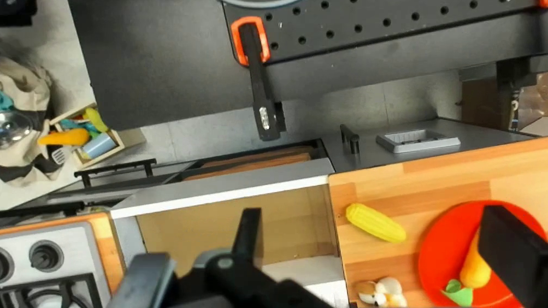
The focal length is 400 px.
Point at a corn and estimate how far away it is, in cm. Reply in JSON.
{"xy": [364, 216], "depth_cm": 56.2}
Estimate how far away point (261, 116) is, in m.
0.35
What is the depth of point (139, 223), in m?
0.68
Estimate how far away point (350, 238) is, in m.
0.59
